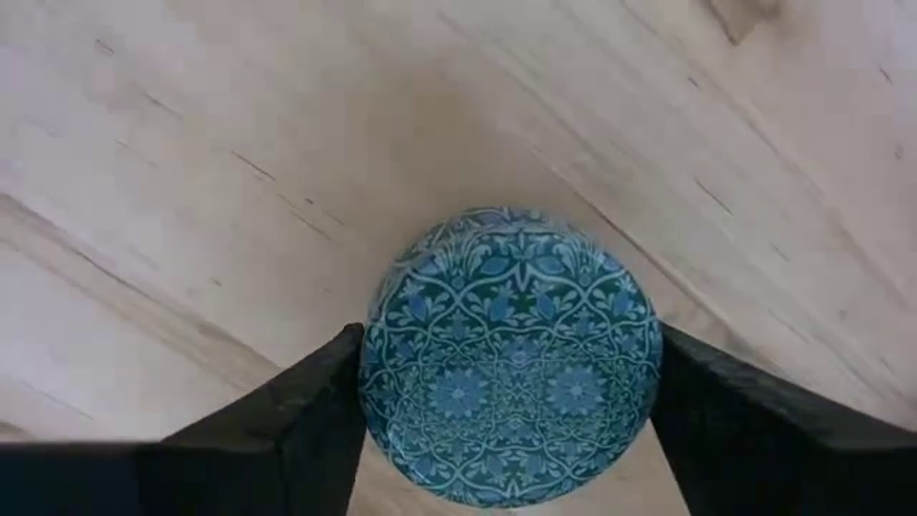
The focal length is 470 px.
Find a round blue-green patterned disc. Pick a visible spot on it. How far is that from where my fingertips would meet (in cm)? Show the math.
Where the fingertips would meet: at (506, 338), depth ≈ 10.9 cm
Round blue-green patterned disc: at (510, 359), depth ≈ 9.1 cm
Forward = object depth - fingertip depth = 9.1 - 10.9 = -1.8 cm
Right of the fingertips ≈ -0.1 cm
Down from the fingertips ≈ 0.1 cm
Total distance = √(forward² + right² + down²) = √((-1.8)² + (-0.1)² + 0.1²) = 1.8 cm
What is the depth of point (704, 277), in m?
0.13
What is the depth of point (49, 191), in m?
0.11
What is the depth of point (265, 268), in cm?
11.6
